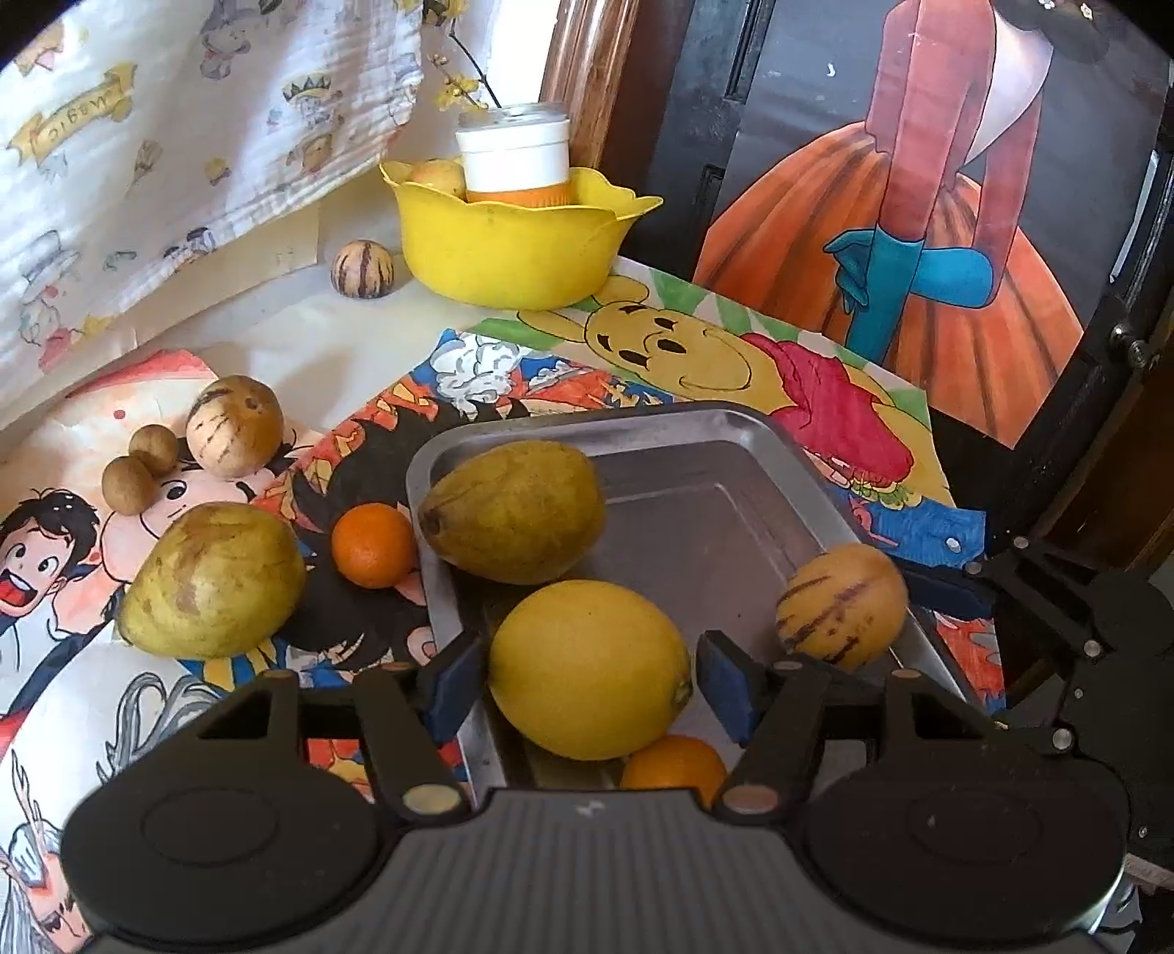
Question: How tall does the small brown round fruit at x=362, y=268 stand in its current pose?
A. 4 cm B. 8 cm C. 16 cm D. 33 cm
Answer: A

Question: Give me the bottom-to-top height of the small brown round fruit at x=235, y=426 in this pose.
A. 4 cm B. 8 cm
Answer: A

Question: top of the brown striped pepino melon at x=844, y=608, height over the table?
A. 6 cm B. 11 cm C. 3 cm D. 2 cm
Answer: A

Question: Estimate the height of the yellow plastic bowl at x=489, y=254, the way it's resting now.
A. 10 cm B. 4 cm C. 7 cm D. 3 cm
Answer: A

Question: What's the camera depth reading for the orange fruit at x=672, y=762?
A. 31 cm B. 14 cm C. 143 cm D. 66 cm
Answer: B

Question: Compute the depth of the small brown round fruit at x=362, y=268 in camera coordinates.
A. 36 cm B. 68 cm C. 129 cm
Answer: A

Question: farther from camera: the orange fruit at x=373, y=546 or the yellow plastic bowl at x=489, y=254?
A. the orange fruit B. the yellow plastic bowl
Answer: B

